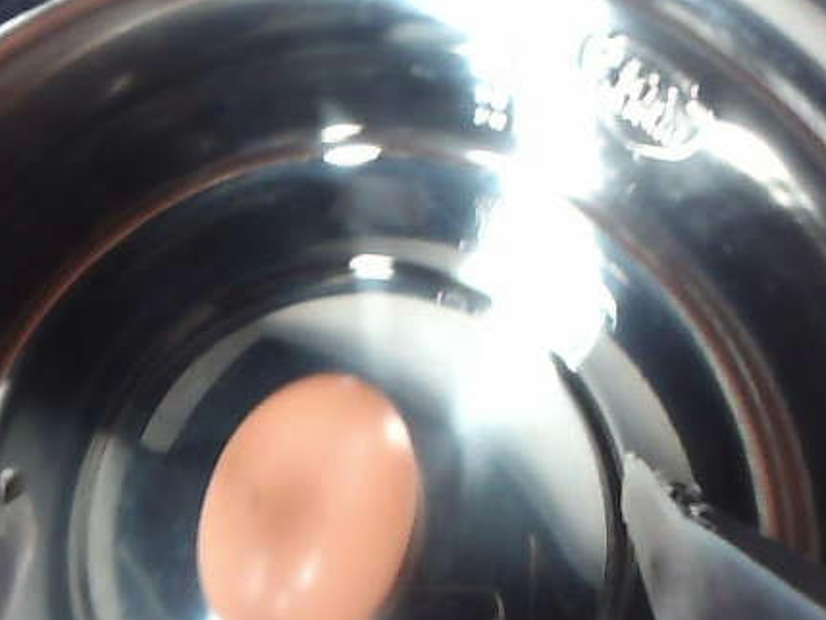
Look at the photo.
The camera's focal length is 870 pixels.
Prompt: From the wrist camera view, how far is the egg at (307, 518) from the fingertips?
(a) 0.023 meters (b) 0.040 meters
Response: (b)

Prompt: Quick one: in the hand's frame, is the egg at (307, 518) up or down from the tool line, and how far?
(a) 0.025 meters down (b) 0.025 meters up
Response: (a)

